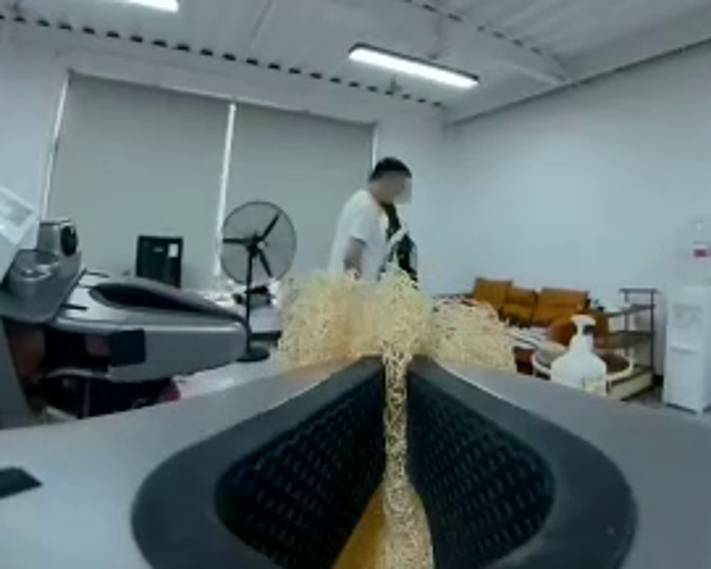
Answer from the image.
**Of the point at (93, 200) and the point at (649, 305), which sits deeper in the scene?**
point at (93, 200)

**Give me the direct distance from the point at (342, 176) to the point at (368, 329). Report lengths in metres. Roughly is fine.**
4.2

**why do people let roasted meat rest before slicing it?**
so it keeps its juices

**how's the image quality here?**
a bit blurry and low-res

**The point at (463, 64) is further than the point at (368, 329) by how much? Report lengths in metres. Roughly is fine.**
3.0

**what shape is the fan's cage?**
the fan's cage is round.

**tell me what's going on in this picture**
a gripper with dark textured pads is holding some pale yellow stringy material in a white-walled room, with a person in a white shirt, a fan and an orange sofa in the background.

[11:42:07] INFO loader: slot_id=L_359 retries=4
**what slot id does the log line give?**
L_359

